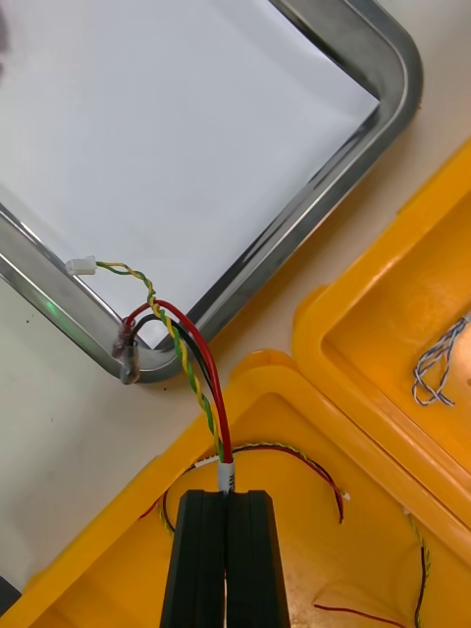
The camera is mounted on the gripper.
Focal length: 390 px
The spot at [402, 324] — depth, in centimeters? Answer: Roughly 25.5cm from the viewpoint.
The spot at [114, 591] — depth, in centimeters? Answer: Roughly 30.3cm from the viewpoint.
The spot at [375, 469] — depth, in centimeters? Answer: Roughly 20.5cm from the viewpoint.
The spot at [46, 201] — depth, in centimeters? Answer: Roughly 26.1cm from the viewpoint.
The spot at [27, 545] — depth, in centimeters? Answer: Roughly 30.6cm from the viewpoint.
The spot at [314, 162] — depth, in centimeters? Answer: Roughly 24.2cm from the viewpoint.
